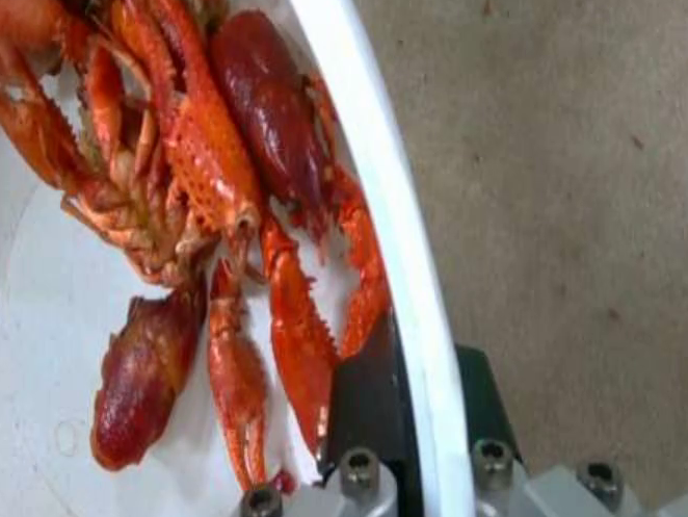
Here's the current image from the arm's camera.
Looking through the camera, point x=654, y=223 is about 61.3 cm away.
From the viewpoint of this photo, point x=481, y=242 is 67.3 cm away.
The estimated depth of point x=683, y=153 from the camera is 60.1 cm.
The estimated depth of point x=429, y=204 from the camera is 69.6 cm.
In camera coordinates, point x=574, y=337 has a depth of 64.5 cm.
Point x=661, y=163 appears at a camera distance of 60.7 cm.
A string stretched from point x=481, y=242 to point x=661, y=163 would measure 22.4 cm.
